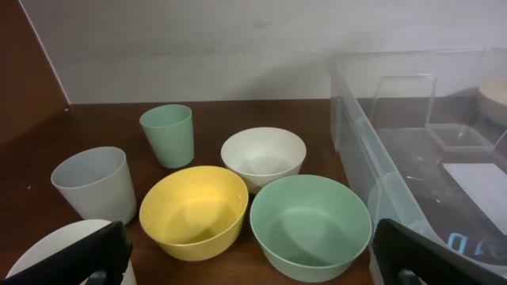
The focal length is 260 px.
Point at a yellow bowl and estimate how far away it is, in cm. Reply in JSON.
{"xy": [194, 203], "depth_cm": 31.4}
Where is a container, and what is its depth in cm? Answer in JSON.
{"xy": [310, 222], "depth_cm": 30.6}
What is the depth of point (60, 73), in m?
0.633
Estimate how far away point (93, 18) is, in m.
0.558
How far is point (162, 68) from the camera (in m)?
0.607
